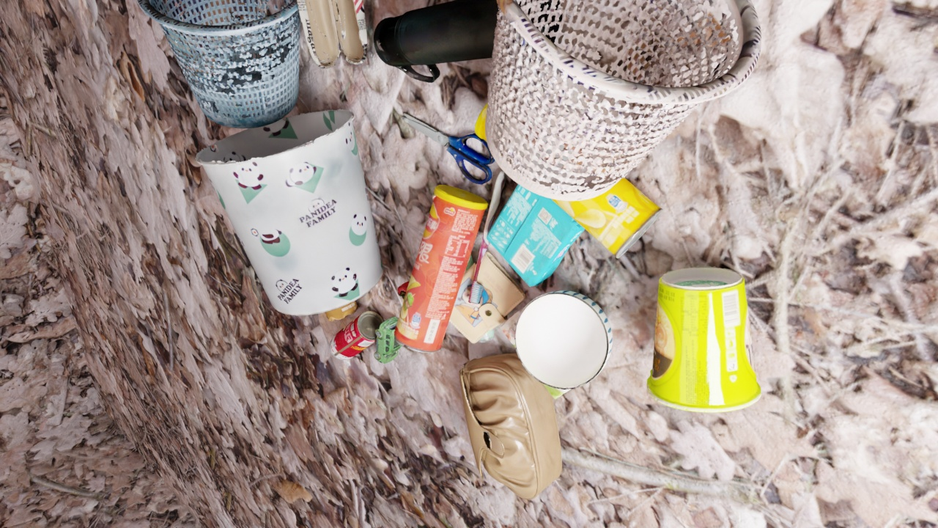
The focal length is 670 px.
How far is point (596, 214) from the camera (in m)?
0.69
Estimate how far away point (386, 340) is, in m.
1.12
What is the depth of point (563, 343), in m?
0.78
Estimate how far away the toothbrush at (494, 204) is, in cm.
87.2
